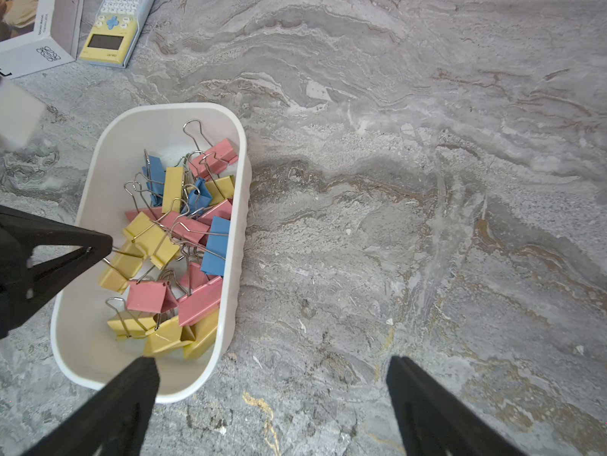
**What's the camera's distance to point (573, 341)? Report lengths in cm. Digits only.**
23.8

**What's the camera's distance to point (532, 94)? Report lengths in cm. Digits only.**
28.6

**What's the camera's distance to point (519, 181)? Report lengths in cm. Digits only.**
26.9

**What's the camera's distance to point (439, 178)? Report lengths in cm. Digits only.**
27.5

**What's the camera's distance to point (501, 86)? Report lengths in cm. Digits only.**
29.1

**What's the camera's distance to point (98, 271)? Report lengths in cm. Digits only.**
24.1

